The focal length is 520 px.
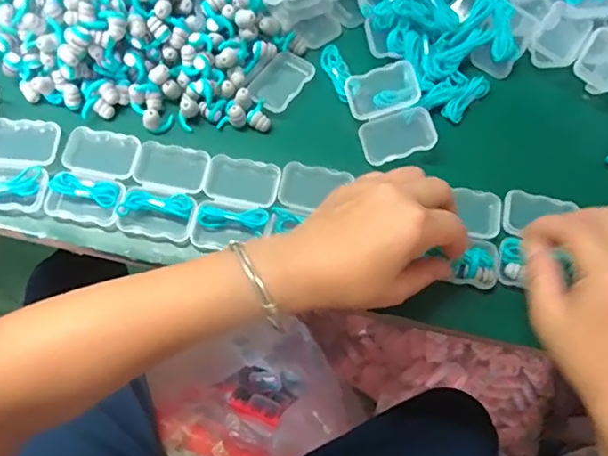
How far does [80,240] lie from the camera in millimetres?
378

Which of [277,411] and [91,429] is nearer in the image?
[91,429]

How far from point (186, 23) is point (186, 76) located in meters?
0.041

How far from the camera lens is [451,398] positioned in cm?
60.2

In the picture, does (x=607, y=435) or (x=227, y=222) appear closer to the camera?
(x=607, y=435)

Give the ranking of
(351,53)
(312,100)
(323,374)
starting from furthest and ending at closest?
(323,374) > (351,53) > (312,100)

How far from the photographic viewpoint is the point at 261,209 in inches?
15.16

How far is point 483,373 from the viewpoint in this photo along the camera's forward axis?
0.965 meters

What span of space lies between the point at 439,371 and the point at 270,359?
31.2cm

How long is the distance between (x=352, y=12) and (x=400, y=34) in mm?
54

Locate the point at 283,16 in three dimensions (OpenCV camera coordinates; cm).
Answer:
(-1.8, -17.6, 44.3)

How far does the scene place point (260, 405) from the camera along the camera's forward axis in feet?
2.926

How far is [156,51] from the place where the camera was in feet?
1.380

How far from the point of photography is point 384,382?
948 mm

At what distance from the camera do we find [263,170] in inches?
16.00

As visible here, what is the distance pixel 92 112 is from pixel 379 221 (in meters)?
0.260

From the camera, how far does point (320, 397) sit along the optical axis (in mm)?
874

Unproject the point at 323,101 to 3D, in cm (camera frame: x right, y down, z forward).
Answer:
(1.5, -10.4, 43.7)

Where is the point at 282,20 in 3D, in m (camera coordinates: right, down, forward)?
(-0.019, -0.173, 0.444)

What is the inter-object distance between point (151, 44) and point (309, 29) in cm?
13.4

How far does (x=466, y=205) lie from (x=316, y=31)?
0.641ft

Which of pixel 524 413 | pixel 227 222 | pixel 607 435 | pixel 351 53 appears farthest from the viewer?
pixel 524 413

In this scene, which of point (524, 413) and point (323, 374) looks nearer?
point (323, 374)
